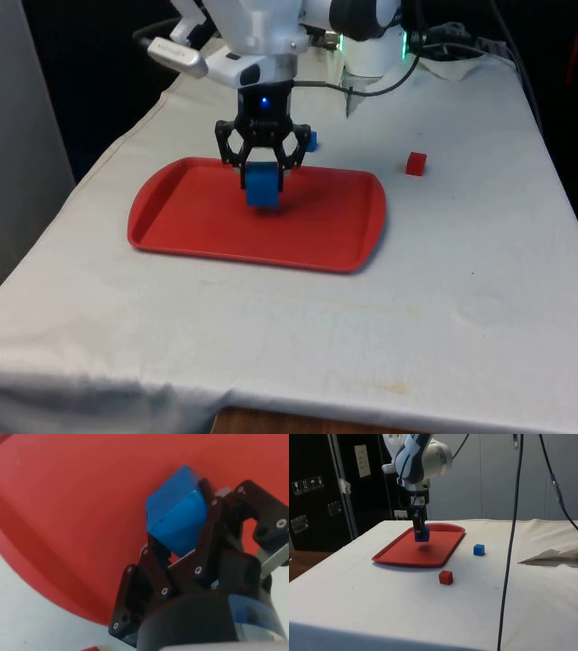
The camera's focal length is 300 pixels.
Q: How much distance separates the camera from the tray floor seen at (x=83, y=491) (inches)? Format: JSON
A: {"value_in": 11.7}
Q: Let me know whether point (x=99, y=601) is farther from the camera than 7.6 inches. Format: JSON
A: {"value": true}
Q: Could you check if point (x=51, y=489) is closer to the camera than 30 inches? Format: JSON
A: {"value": true}
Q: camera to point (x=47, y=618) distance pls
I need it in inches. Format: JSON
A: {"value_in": 15.8}
